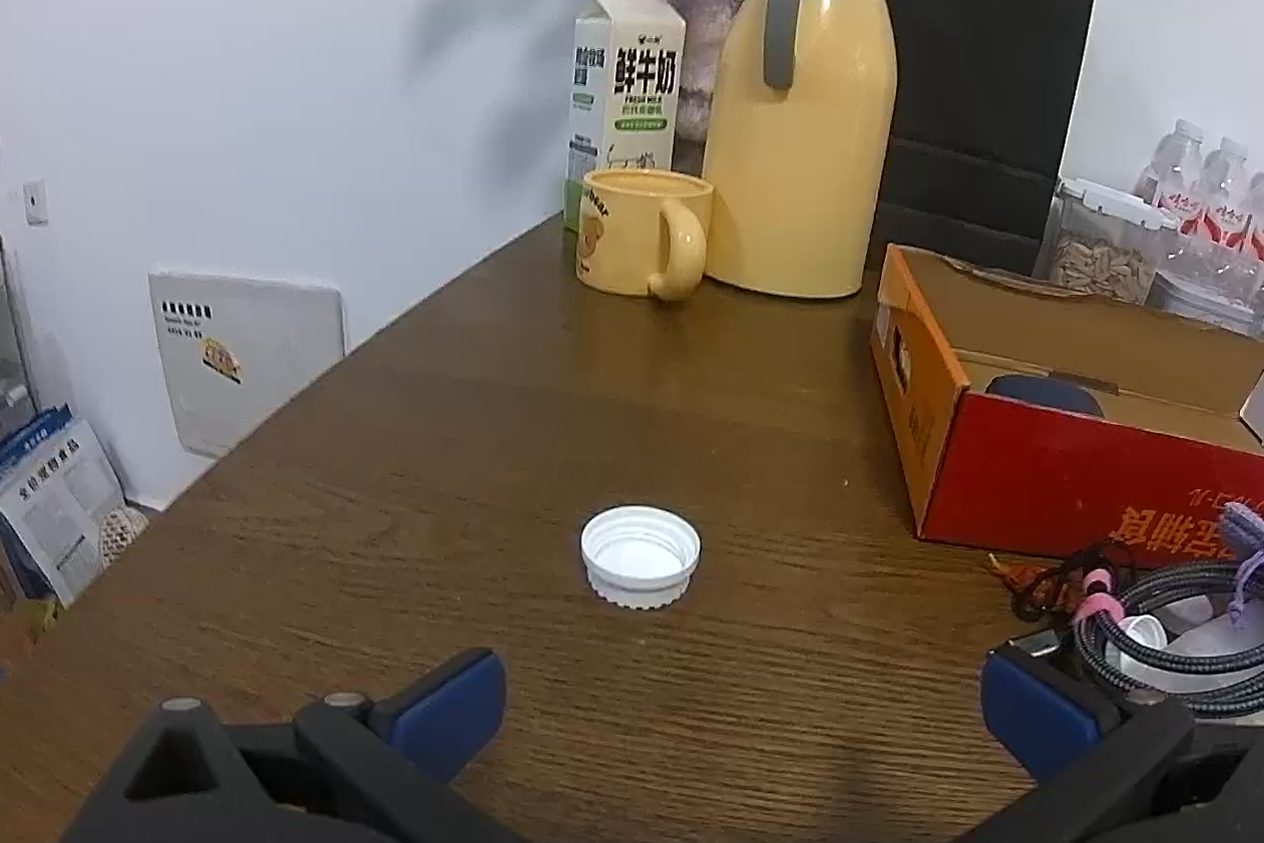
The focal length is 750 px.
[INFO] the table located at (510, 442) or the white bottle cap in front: the white bottle cap
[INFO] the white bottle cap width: 4 cm
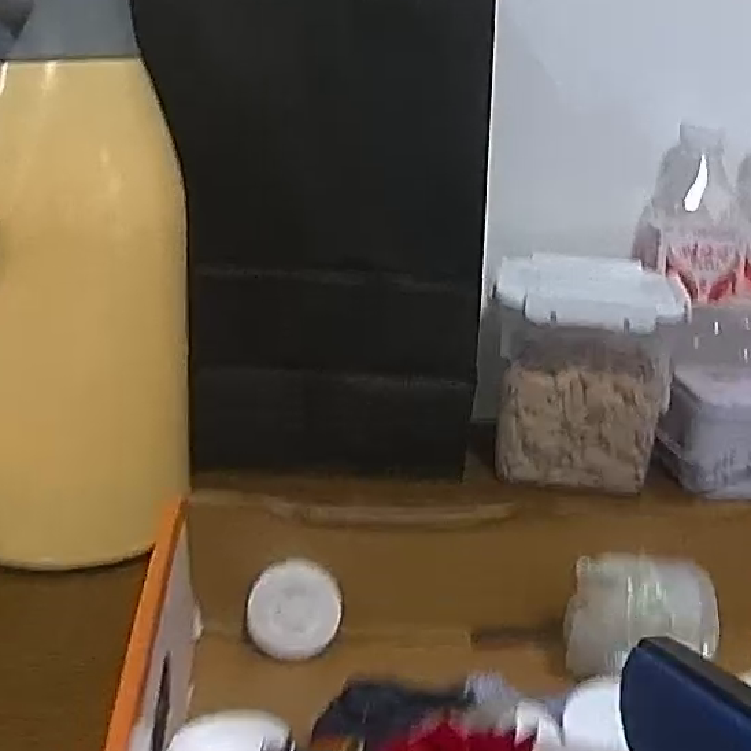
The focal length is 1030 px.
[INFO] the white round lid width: 4 cm
